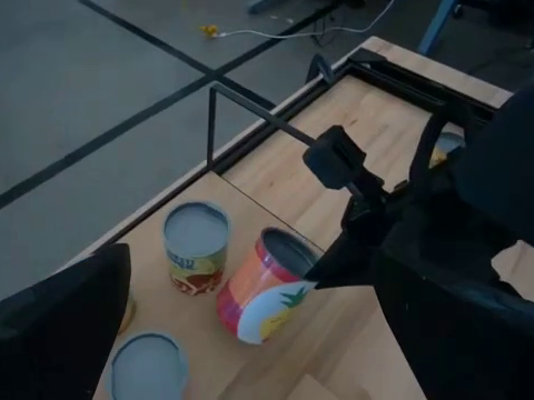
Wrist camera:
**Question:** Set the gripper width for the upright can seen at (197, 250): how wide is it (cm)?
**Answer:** About 5.6 cm

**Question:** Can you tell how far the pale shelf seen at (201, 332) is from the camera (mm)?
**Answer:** About 359 mm

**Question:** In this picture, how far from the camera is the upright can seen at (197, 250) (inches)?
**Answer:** About 13.0 in

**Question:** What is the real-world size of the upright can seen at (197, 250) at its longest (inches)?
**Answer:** About 3.8 in

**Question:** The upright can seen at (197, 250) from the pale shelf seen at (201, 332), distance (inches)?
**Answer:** About 3.6 in

